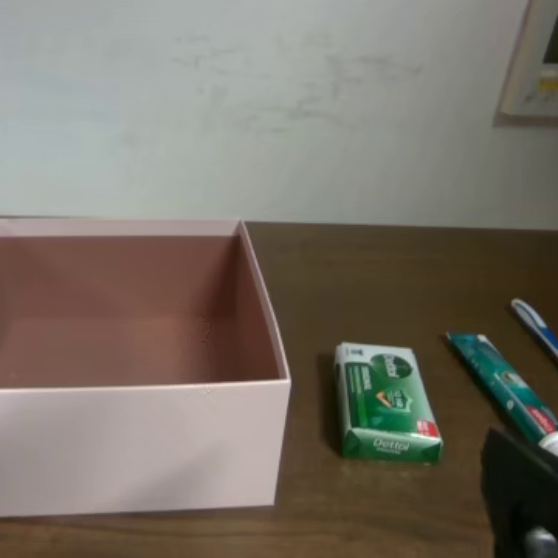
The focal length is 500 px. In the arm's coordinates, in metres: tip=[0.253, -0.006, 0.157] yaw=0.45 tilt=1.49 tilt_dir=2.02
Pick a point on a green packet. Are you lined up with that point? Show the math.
Green packet: pixel (389, 406)
Where the gripper would land, going straight down: below the picture
Error right in the picture ~ 0.112 m
Error up in the picture ~ 0.168 m
Picture right, in the arm's axes = (cos(yaw), sin(yaw)) = (cos(0.45), sin(0.45)) = (0.900, 0.435)
Picture up, in the arm's axes = (-sin(yaw), cos(yaw)) = (-0.435, 0.900)
Move = error right * picture right + error up * picture up = 0.112 * (0.900, 0.435) + 0.168 * (-0.435, 0.900) = (0.028, 0.200) m
Target = tip + move = (0.253, -0.006) + (0.028, 0.200) = (0.281, 0.194) m
Length of the move = sqrt(0.028**2 + 0.200**2) = 0.202 m
Lined up (within 0.02 m)? 0.202 >= 0.02, so no
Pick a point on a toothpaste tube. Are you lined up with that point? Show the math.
Toothpaste tube: pixel (510, 399)
Where the gripper would land, going straight down: below the picture
Error right in the picture ~ 0.203 m
Error up in the picture ~ 0.190 m
Picture right, in the arm's axes = (cos(yaw), sin(yaw)) = (cos(0.45), sin(0.45)) = (0.900, 0.435)
Picture up, in the arm's axes = (-sin(yaw), cos(yaw)) = (-0.435, 0.900)
Move = error right * picture right + error up * picture up = 0.203 * (0.900, 0.435) + 0.190 * (-0.435, 0.900) = (0.100, 0.259) m
Target = tip + move = (0.253, -0.006) + (0.100, 0.259) = (0.353, 0.253) m
Length of the move = sqrt(0.100**2 + 0.259**2) = 0.278 m
Lined up (within 0.02 m)? 0.278 >= 0.02, so no
